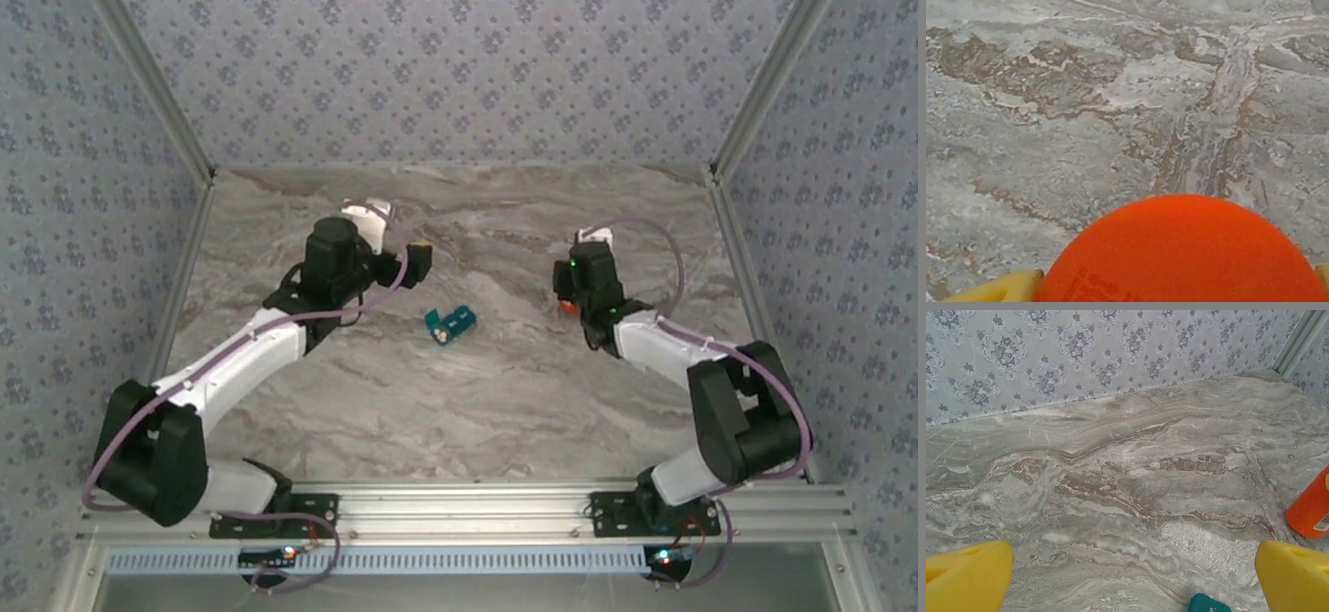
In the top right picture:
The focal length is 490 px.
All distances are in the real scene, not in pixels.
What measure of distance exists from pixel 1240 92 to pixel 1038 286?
0.550 ft

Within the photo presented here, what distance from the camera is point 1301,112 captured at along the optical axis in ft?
0.73

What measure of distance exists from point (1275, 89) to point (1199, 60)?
41 mm

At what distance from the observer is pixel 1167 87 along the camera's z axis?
9.35 inches

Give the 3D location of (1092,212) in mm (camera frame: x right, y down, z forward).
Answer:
(-15, 26, 215)

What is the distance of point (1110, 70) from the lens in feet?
0.81

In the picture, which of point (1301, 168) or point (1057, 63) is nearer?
point (1301, 168)

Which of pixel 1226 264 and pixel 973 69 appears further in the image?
pixel 973 69

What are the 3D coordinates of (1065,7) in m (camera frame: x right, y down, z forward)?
(-0.034, -0.080, 0.268)

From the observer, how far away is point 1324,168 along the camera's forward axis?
0.21 meters

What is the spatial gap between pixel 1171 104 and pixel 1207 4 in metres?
0.07

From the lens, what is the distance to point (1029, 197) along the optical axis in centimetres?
22.2

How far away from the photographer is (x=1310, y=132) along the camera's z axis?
8.53 inches

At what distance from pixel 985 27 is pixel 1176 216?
0.22 meters

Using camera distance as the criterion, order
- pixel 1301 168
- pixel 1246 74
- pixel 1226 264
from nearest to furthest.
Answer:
pixel 1226 264, pixel 1301 168, pixel 1246 74

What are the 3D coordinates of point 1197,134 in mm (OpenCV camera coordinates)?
(32, -8, 224)

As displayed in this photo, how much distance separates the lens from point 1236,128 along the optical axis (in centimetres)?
22.3

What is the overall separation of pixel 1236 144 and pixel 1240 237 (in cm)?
14.6

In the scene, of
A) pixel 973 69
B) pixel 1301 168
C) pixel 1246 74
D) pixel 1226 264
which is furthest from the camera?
pixel 973 69

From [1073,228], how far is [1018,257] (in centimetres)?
2.5

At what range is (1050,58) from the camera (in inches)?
9.98

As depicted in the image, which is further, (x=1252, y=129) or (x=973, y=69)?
(x=973, y=69)

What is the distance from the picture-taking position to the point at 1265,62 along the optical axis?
9.31 inches
